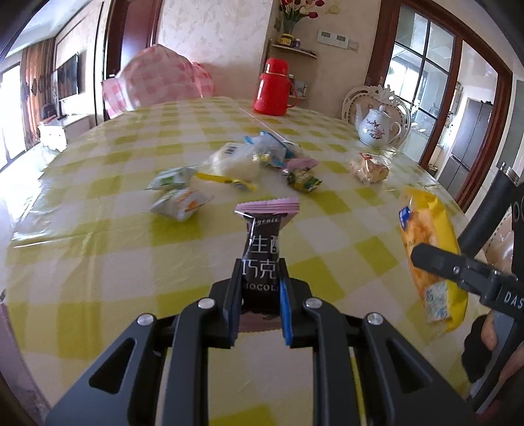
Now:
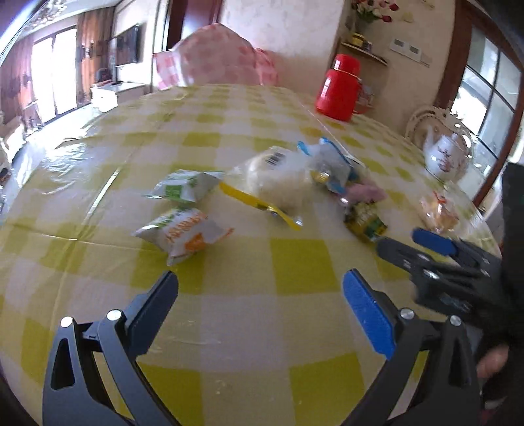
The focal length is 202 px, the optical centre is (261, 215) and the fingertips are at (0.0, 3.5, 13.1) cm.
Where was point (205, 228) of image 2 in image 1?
[197, 197]
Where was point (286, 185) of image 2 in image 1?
[242, 165]
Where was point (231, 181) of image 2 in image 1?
[203, 170]
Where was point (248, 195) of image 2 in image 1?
[218, 176]
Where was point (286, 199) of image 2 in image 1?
[243, 173]
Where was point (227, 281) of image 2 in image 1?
[217, 228]
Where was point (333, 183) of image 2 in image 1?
[274, 160]
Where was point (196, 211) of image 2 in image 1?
[187, 188]
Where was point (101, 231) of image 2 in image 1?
[115, 221]
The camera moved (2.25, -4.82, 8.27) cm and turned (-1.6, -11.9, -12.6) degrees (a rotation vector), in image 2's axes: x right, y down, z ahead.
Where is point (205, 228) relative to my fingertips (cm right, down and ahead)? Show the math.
Same point in image 1: (197, 197)
Lens distortion: too large to triangulate
Depth: about 14.9 cm
Right of the camera: about -4.3 cm
Down from the camera: about 1.0 cm
Offset = (right, down, depth) - fingertips = (-4.3, 1.0, 14.9) - (0.0, 3.5, 13.1) = (-4.3, -2.5, 1.8) cm
Between the fingers? no
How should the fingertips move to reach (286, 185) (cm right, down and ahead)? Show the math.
Same point in image 1: (242, 165)
Lens distortion: too large to triangulate
Depth: about 18.2 cm
Right of the camera = (x - centre x) * depth / focal length = (286 - 261) * 18.2 / 202 = 2.3 cm
Down from the camera = (y - centre y) * depth / focal length = (185 - 215) * 18.2 / 202 = -2.7 cm
Offset = (right, down, depth) - fingertips = (2.3, -2.7, 18.2) - (0.0, 3.5, 13.1) = (2.3, -6.2, 5.1) cm
Between the fingers? no
